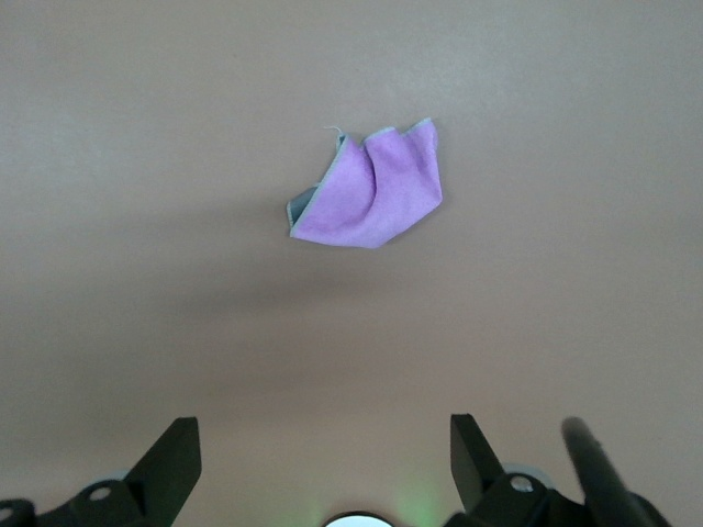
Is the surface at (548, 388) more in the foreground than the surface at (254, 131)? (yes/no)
no
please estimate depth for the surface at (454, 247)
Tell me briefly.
The surface at (454, 247) sits about 0.546 m away.
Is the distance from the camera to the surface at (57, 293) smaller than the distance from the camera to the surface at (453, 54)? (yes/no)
no
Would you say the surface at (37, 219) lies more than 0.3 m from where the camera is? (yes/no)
yes
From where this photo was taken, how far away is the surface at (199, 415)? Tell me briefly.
Maybe 0.629 m.
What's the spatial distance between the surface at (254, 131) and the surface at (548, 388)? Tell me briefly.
0.529 m or so.
